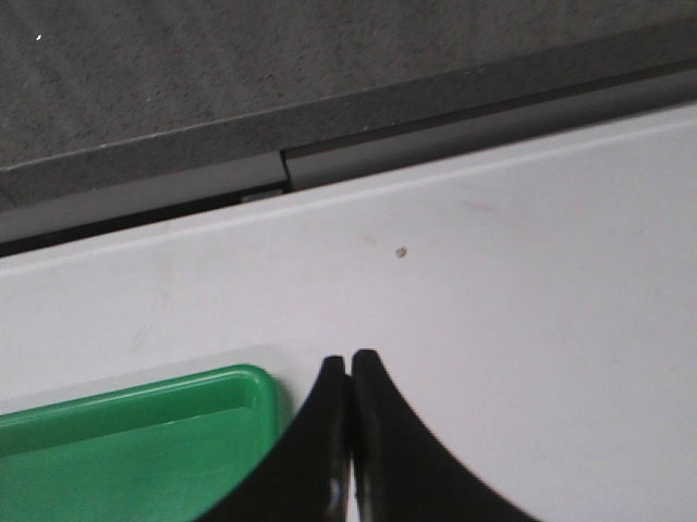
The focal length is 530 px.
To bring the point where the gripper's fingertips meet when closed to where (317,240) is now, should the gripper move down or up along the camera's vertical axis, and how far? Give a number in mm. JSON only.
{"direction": "up", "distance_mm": 38}

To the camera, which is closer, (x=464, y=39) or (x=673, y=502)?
(x=673, y=502)

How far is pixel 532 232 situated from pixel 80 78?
0.426 m

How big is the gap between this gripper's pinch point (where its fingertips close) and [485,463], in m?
0.252

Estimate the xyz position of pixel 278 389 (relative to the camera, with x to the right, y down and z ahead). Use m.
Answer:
(-0.045, 0.096, 0.363)

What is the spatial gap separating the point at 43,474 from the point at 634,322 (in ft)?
1.381

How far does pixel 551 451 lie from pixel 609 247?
0.168m

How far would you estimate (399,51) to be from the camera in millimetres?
443

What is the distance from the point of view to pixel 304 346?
15.82 inches

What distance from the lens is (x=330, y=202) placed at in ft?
1.601

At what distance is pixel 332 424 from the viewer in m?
0.084

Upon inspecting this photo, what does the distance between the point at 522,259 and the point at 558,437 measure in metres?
0.138

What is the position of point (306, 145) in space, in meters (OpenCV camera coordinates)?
(-0.035, -0.095, 0.494)

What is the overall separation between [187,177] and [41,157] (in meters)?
0.113

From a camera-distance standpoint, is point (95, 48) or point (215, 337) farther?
point (95, 48)

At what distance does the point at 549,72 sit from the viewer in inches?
16.86

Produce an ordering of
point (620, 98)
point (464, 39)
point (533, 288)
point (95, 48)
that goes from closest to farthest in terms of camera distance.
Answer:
1. point (533, 288)
2. point (464, 39)
3. point (620, 98)
4. point (95, 48)

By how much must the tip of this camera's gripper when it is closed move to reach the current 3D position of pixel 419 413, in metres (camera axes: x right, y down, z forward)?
(0.047, 0.078, 0.241)

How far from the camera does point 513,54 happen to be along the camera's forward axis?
0.415 metres

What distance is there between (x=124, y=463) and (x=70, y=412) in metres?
0.051

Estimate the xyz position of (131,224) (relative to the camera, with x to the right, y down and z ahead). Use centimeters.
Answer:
(-20.7, -2.3, 52.2)

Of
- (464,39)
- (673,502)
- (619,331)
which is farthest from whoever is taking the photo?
(464,39)

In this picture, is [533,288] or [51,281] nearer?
[533,288]

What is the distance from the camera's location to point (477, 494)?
65mm

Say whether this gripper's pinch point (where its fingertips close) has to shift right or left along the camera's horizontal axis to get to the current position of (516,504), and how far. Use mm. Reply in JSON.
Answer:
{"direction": "right", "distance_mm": 97}

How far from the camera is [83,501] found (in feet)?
1.171

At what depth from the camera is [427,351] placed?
15.12 inches
